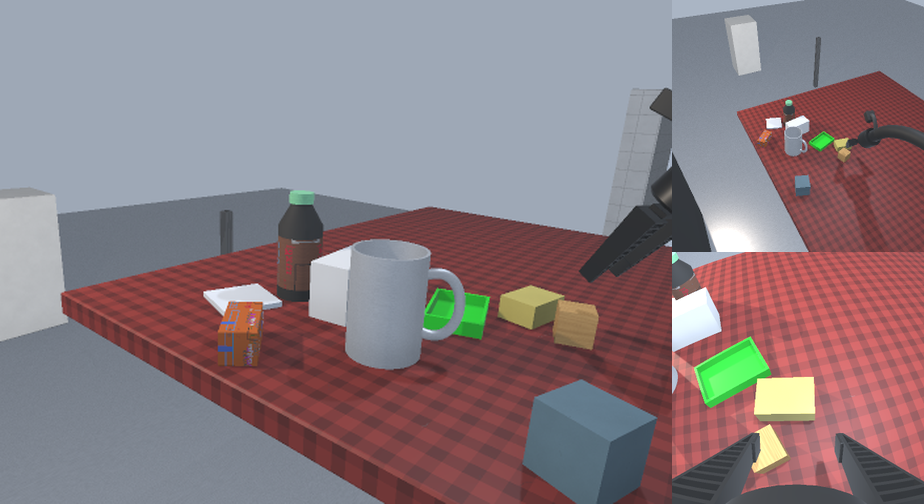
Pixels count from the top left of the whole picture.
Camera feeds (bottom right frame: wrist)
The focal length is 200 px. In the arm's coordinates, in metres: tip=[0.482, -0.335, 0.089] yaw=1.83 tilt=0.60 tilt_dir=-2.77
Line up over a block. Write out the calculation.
Block: at (769, 450)
Spot straight below the gripper: (802, 453)
Error right in the image ≈ -0.030 m
Error up in the image ≈ -0.002 m
Image right, in the arm's axes = (cos(yaw), sin(yaw)) = (cos(1.83), sin(1.83)) = (-0.256, 0.967)
Image up, in the arm's axes = (-sin(yaw), cos(yaw)) = (-0.967, -0.256)
Move = error right × image right + error up × image up = -0.030 × (-0.256, 0.967) + (-0.002) × (-0.967, -0.256) = (0.010, -0.028) m
Target = tip + move = (0.482, -0.335) + (0.010, -0.028) = (0.492, -0.363) m
Distance to move = √(0.010² + (-0.028)²) = 0.030 m
Lined up before moving (within 0.02 m)? 0.030 ≥ 0.02, so no
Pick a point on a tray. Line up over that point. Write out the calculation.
Tray: at (730, 372)
Spot straight below the gripper: (802, 453)
Error right in the image ≈ -0.101 m
Error up in the image ≈ 0.112 m
Image right, in the arm's axes = (cos(yaw), sin(yaw)) = (cos(1.83), sin(1.83)) = (-0.256, 0.967)
Image up, in the arm's axes = (-sin(yaw), cos(yaw)) = (-0.967, -0.256)
Move = error right × image right + error up × image up = -0.101 × (-0.256, 0.967) + 0.112 × (-0.967, -0.256) = (-0.082, -0.126) m
Target = tip + move = (0.482, -0.335) + (-0.082, -0.126) = (0.400, -0.461) m
Distance to move = √((-0.082)² + (-0.126)²) = 0.150 m
Lined up before moving (within 0.02 m)? 0.150 ≥ 0.02, so no
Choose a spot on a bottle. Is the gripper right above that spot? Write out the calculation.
Bottle: at (679, 276)
Spot straight below the gripper: (802, 453)
Error right in the image ≈ -0.197 m
Error up in the image ≈ 0.254 m
Image right, in the arm's axes = (cos(yaw), sin(yaw)) = (cos(1.83), sin(1.83)) = (-0.256, 0.967)
Image up, in the arm's axes = (-sin(yaw), cos(yaw)) = (-0.967, -0.256)
Move = error right × image right + error up × image up = -0.197 × (-0.256, 0.967) + 0.254 × (-0.967, -0.256) = (-0.195, -0.256) m
Target = tip + move = (0.482, -0.335) + (-0.195, -0.256) = (0.287, -0.591) m
Distance to move = √((-0.195)² + (-0.256)²) = 0.322 m
Lined up (within 0.02 m)? 0.322 ≥ 0.02, so no
